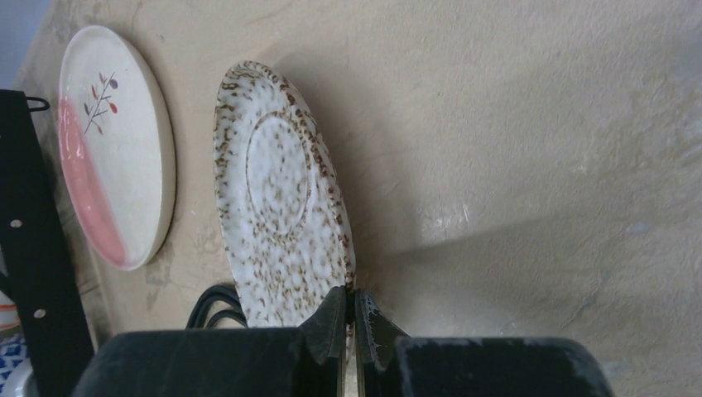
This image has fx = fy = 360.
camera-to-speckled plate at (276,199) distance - 7.6 inches.
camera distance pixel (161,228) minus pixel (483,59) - 5.7 inches.
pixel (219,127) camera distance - 8.1 inches.
